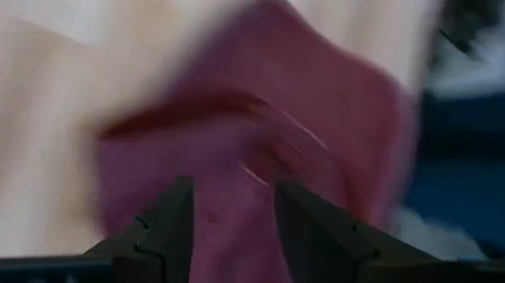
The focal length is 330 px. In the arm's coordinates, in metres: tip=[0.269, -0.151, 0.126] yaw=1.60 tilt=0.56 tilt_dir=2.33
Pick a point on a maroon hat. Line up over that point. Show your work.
Maroon hat: at (288, 172)
Going straight down, the gripper lands at: (154, 167)
Offset right in the image ~ 0.100 m
Offset up in the image ~ -0.007 m
Image right, in the arm's axes = (cos(yaw), sin(yaw)) = (cos(1.60), sin(1.60)) = (-0.029, 1.000)
Image up, in the arm's axes = (-sin(yaw), cos(yaw)) = (-1.000, -0.029)
Move = offset right * image right + offset up * image up = 0.100 * (-0.029, 1.000) + (-0.007) * (-1.000, -0.029) = (0.004, 0.100) m
New position = tip + move = (0.269, -0.151) + (0.004, 0.100) = (0.273, -0.051) m
Distance to move = sqrt(0.004**2 + 0.100**2) = 0.100 m
Already lined up (within 0.02 m)? 0.100 >= 0.02, so no
